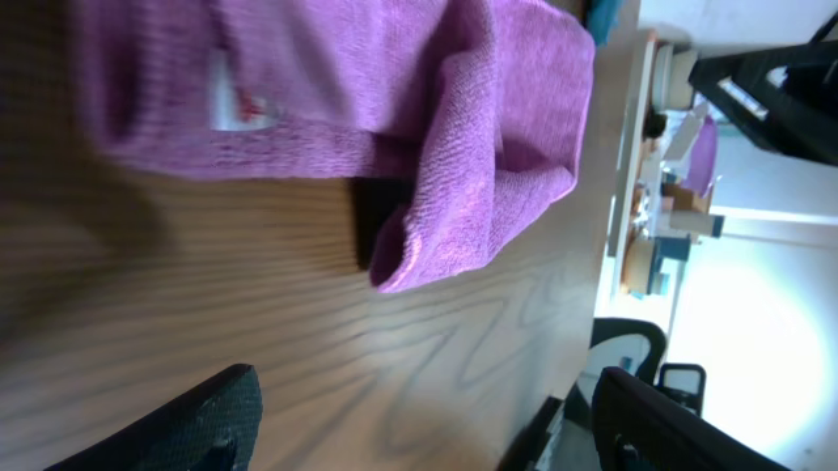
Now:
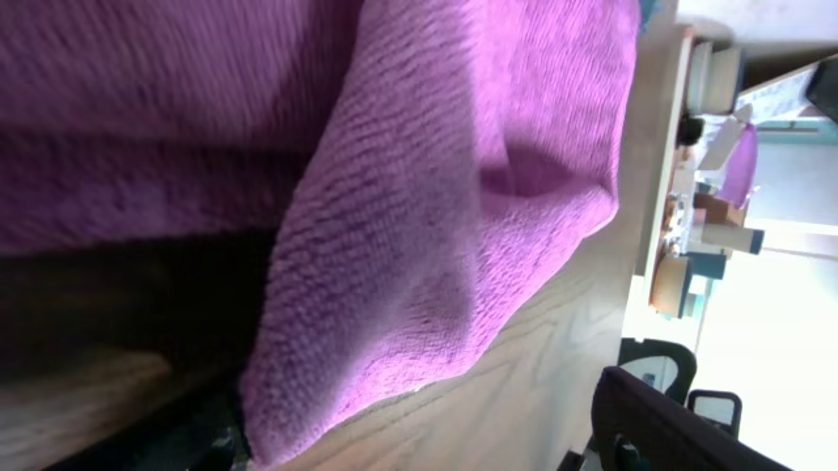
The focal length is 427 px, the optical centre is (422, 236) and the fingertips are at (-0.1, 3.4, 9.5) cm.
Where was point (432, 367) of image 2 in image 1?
[467, 254]
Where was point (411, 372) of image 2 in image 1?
[456, 258]
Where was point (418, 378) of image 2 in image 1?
[458, 263]
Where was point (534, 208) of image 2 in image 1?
[519, 176]
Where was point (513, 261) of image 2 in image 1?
[509, 203]
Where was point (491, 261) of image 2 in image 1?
[497, 200]
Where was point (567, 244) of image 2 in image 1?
[542, 200]
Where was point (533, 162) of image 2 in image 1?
[520, 149]
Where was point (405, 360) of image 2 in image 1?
[454, 248]
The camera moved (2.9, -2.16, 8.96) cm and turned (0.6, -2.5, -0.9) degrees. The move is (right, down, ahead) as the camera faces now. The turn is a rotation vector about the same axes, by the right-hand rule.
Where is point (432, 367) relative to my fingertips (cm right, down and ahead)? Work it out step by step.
Match in image 1: (467, 254)
Lens distortion: small
Corrected for the turn = (467, 254) rotated by (-0.6, 2.5, 0.9) degrees = (486, 259)
Disparity in y = 259 - 367 = -108 px
Pixels from centre = 259 - 236 = 23 px
Depth = (focal length · move down - pixels from centre · move ahead) / disparity = (427 · (-2.16) - 23 · 8.96) / (-108) = (-922.32 - 206.08) / (-108) = -1128.4 / (-108) = 10.4 cm
Right of the camera = (x - centre x) · depth / focal length = (432 - 422) · 10.4 / 427 = 0.2 cm
Down from the camera = (y - centre y) · depth / focal length = (367 - 236) · 10.4 / 427 = 3.2 cm
From the fingertips = (right, down, depth) - fingertips = (0.2, 3.2, 10.4) - (-0.1, 3.4, 9.5) = (0.3, -0.2, 0.9) cm
Would closing now pinch that exact spot? maybe
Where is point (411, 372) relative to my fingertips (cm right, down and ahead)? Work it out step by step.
Match in image 1: (456, 258)
Lens distortion: small
Corrected for the turn = (456, 258) rotated by (-0.6, 2.5, 0.9) degrees = (474, 263)
Disparity in y = 263 - 372 = -109 px
Pixels from centre = 263 - 236 = 27 px
Depth = (focal length · move down - pixels from centre · move ahead) / disparity = (427 · (-2.16) - 27 · 8.96) / (-109) = (-922.32 - 241.92) / (-109) = -1164.24 / (-109) = 10.7 cm
Right of the camera = (x - centre x) · depth / focal length = (411 - 422) · 10.7 / 427 = -0.3 cm
Down from the camera = (y - centre y) · depth / focal length = (372 - 236) · 10.7 / 427 = 3.4 cm
From the fingertips = (right, down, depth) - fingertips = (-0.3, 3.4, 10.7) - (-0.1, 3.4, 9.5) = (-0.2, 0.0, 1.2) cm
Would closing now pinch that exact spot? maybe
